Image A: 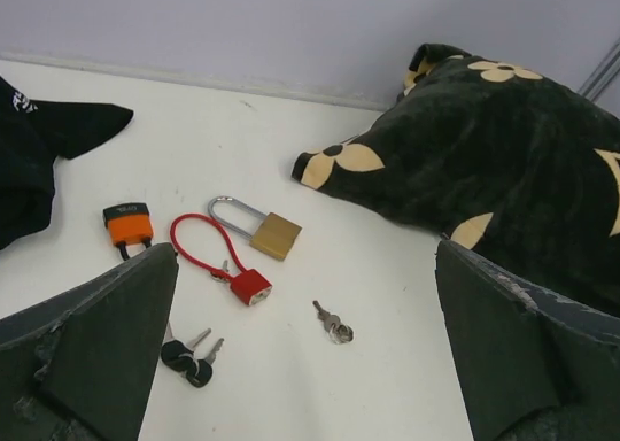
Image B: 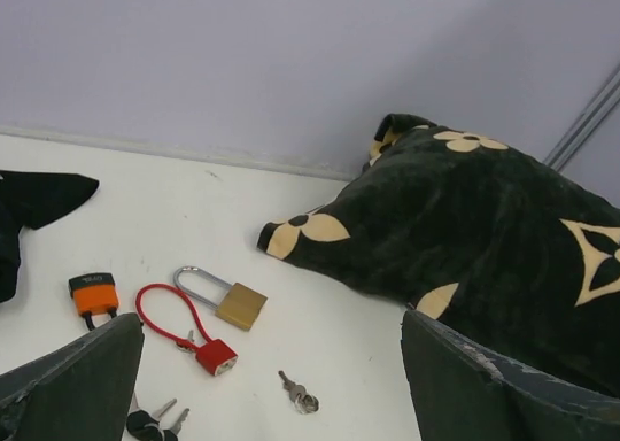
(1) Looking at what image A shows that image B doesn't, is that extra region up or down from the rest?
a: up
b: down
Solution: b
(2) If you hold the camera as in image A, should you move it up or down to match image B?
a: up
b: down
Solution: a
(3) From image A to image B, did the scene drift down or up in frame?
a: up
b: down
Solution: b
